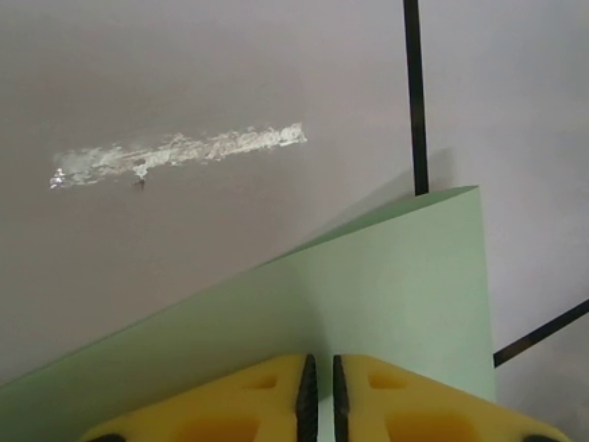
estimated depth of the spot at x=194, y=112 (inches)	3.1
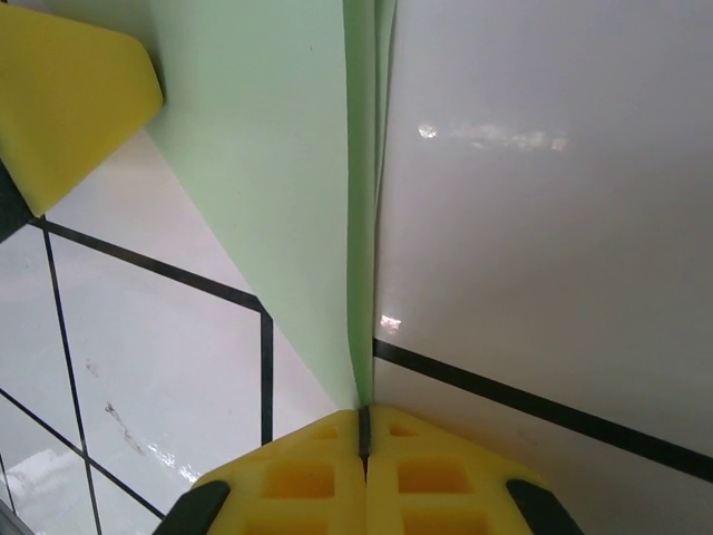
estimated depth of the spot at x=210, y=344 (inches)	4.6
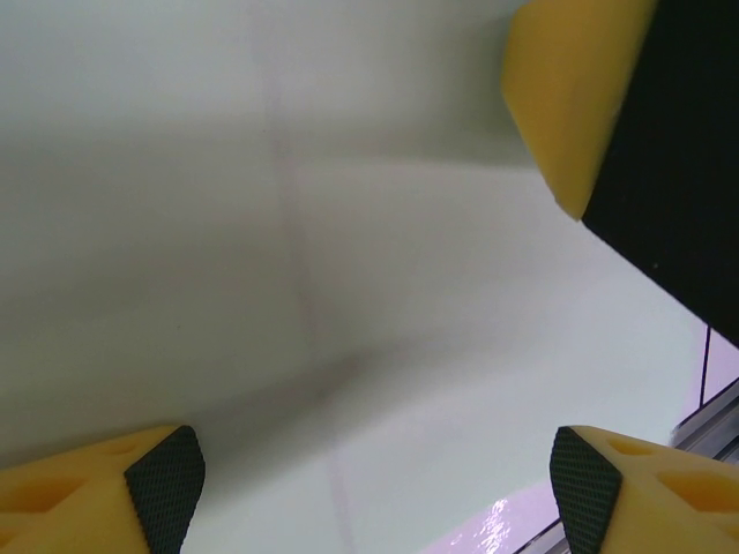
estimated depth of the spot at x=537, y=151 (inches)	3.1
